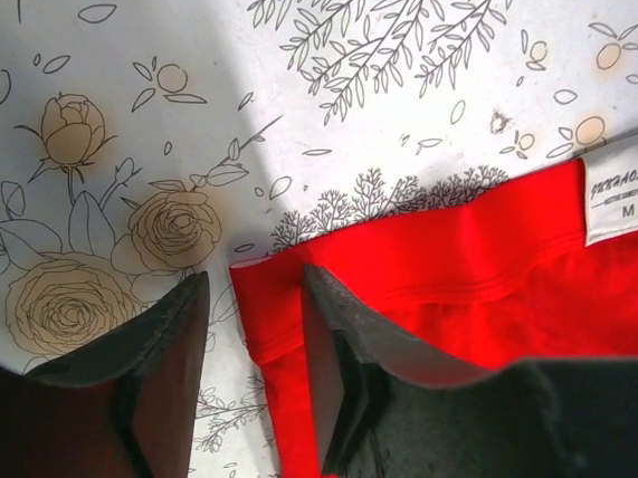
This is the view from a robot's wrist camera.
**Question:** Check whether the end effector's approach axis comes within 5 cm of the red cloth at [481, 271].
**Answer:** no

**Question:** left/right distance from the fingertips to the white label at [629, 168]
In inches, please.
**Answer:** The lateral offset of the white label at [629, 168] from the gripper fingertips is 5.2 in right.

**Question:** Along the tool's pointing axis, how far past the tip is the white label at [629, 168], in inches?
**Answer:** The approach-axis offset between the TCP and the white label at [629, 168] is 1.5 in.

